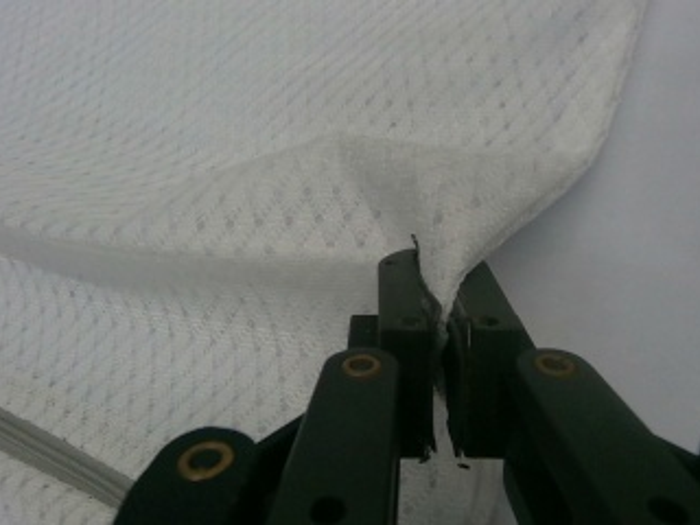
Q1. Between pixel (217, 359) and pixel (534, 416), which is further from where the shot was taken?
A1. Pixel (217, 359) is further away.

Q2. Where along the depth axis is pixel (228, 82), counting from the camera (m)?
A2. I'd say 0.188 metres.

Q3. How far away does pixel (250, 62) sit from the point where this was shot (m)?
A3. Close to 0.187 metres.

